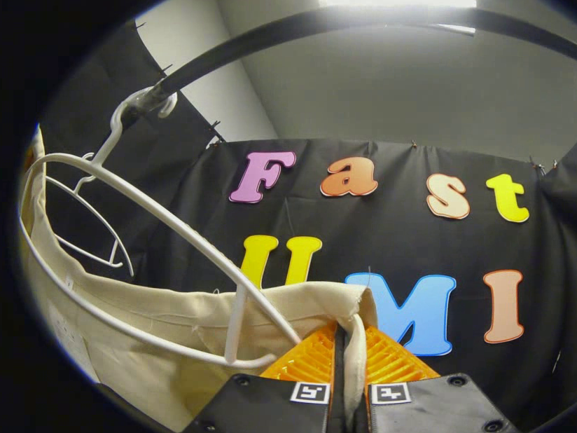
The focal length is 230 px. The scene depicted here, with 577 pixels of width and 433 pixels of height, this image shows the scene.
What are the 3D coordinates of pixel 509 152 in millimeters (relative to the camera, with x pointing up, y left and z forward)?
(932, -2473, 1544)

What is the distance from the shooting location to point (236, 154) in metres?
1.186

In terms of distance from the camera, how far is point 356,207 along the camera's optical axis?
2.499 ft

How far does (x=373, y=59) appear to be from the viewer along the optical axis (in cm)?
150.5

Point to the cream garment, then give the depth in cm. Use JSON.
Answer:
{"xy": [181, 317], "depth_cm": 15.9}

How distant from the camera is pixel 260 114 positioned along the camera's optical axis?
8.371 feet

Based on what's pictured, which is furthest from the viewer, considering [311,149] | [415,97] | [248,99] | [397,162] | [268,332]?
[248,99]

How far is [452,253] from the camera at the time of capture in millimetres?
540

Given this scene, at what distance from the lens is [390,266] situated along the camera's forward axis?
591 millimetres

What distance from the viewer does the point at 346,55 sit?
5.132ft

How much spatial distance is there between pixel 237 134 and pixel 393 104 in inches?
67.90

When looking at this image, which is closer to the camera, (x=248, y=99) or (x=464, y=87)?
(x=464, y=87)

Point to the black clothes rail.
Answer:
(392, 19)

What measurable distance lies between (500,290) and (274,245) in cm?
77.3

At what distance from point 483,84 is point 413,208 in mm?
1962

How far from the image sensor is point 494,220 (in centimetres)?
53.9

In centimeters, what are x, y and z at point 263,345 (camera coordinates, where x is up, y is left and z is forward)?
(-10.7, 2.6, 14.3)

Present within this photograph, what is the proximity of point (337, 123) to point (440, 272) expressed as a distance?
7.902 ft

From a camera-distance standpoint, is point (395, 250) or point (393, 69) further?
point (393, 69)
